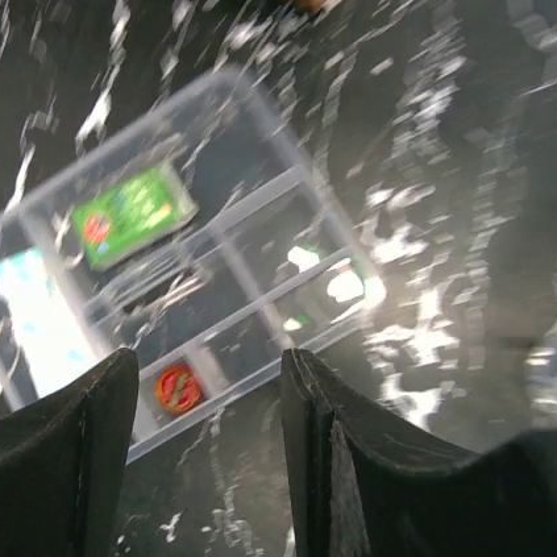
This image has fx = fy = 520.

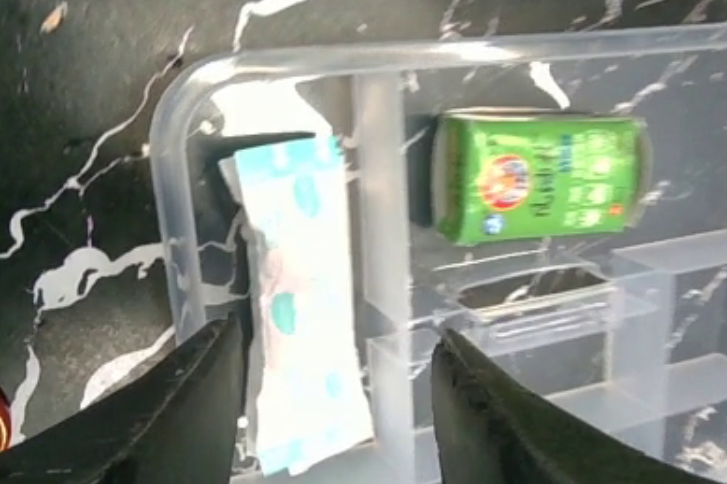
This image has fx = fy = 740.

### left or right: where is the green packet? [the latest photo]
right

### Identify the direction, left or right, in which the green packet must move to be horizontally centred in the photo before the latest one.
right

